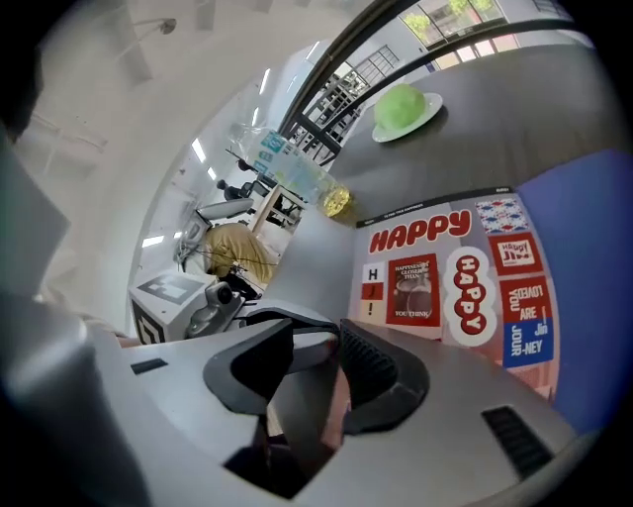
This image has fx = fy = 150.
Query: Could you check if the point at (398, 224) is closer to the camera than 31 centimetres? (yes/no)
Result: yes
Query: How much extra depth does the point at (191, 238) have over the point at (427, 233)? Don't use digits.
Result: ninety-one centimetres
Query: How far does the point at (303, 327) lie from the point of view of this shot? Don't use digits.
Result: thirteen centimetres
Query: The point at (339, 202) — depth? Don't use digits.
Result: twenty-four centimetres
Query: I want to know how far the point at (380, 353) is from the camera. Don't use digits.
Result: six centimetres
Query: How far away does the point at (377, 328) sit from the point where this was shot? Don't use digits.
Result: nine centimetres
